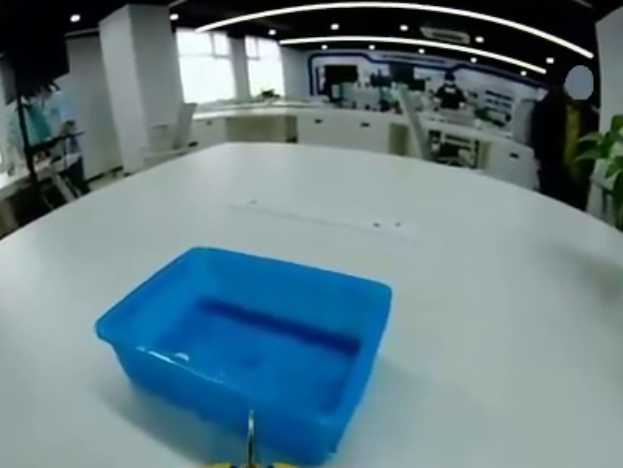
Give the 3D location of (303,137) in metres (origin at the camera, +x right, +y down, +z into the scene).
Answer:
(-0.041, -0.825, 2.731)

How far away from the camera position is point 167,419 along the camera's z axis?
0.550 ft

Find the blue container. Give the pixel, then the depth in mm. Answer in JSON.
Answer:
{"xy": [246, 335], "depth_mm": 242}

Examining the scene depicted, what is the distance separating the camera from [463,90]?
435.1 cm

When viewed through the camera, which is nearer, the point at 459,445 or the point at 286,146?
the point at 459,445

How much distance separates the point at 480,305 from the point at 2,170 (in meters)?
4.649

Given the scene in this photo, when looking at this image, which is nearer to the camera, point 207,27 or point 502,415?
point 502,415

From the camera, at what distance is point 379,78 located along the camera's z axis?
5.013 meters

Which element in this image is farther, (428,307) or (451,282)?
(451,282)

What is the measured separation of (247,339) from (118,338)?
0.333 feet

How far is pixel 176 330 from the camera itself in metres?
0.240

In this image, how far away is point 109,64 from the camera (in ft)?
10.221

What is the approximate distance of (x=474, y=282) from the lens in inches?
13.13

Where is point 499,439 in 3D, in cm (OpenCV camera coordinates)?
(13.3, 12.2, 16.1)

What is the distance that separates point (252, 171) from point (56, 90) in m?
2.294

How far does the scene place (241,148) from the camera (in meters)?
1.037

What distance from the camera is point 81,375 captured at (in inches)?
7.50

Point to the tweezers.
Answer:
(249, 447)

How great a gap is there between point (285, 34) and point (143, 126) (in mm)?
3618
